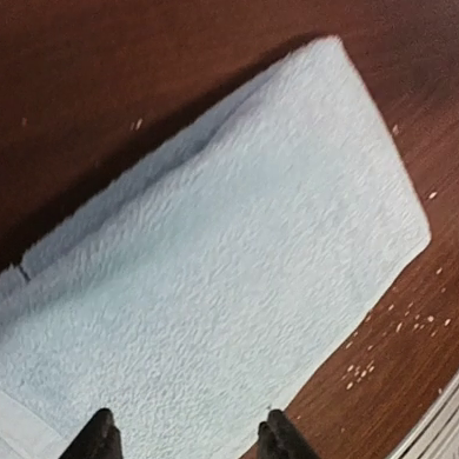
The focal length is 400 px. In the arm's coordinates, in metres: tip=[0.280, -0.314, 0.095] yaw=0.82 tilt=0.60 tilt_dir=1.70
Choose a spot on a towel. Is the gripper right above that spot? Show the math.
Towel: pixel (187, 300)
Where the gripper would land: (114, 345)
Error right in the image ≈ 0.038 m
Error up in the image ≈ 0.018 m
Image right, in the arm's axes = (cos(yaw), sin(yaw)) = (cos(0.82), sin(0.82)) = (0.682, 0.731)
Image up, in the arm's axes = (-sin(yaw), cos(yaw)) = (-0.731, 0.682)
Move = error right × image right + error up × image up = 0.038 × (0.682, 0.731) + 0.018 × (-0.731, 0.682) = (0.013, 0.040) m
Goal = tip + move = (0.280, -0.314) + (0.013, 0.040) = (0.293, -0.274) m
Distance to move = √(0.013² + 0.040²) = 0.042 m
Lined up (within 0.02 m)? 0.042 ≥ 0.02, so no
